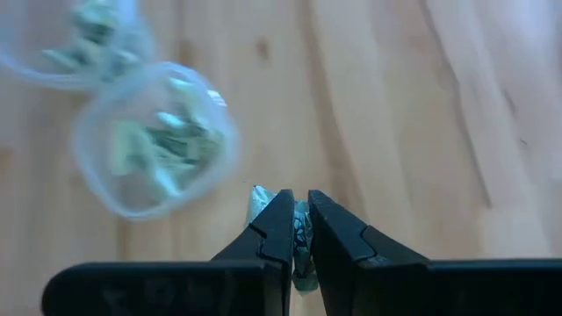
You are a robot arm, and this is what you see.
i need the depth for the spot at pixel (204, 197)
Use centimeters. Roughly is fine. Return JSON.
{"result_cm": 22}
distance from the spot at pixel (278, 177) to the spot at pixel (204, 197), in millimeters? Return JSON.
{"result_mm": 58}
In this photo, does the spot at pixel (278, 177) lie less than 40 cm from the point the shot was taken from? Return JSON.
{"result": true}
